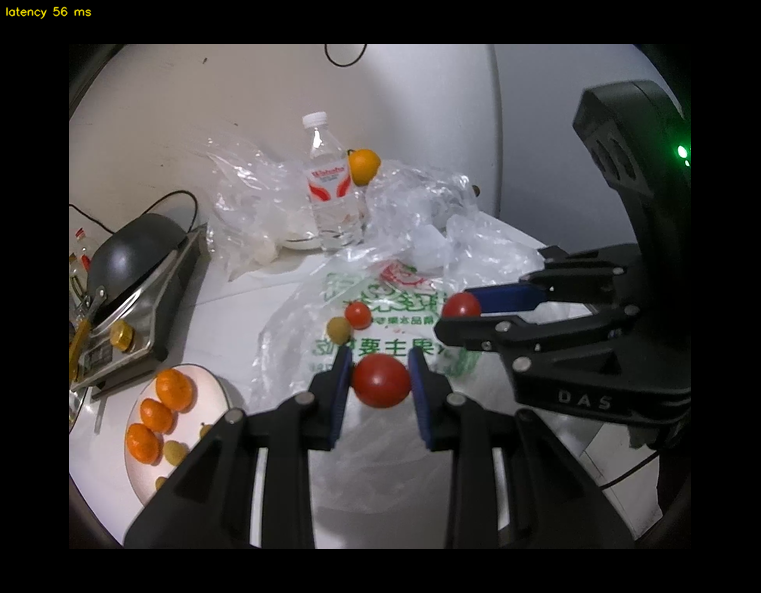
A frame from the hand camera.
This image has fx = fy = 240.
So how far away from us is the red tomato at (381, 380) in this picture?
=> 101 millimetres
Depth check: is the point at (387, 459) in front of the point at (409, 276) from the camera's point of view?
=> yes
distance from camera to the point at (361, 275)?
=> 266 millimetres
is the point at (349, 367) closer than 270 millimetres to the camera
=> yes
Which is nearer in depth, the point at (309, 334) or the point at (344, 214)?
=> the point at (309, 334)
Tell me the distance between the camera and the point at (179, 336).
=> 273 millimetres
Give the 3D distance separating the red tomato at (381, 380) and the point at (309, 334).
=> 155 millimetres
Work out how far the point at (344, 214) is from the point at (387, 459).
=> 279 millimetres
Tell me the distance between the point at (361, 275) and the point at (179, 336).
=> 307 millimetres
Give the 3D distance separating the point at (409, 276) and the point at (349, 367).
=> 180 millimetres
